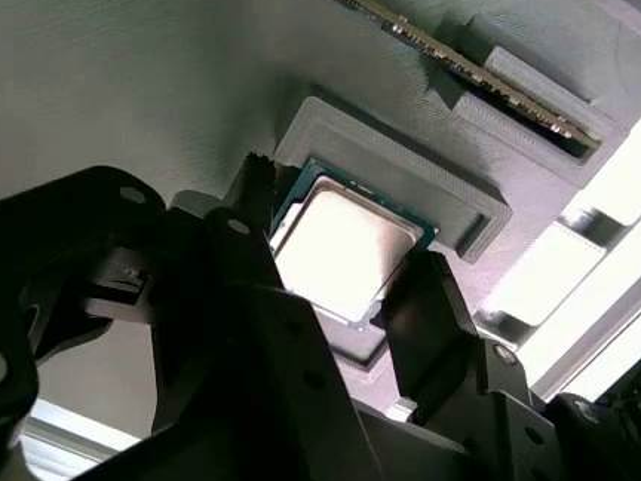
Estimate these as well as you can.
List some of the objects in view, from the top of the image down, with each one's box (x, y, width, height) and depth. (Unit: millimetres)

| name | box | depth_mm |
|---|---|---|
| gray plastic block | [429, 40, 199, 147] | 123 |
| gray plastic block | [275, 94, 237, 169] | 145 |

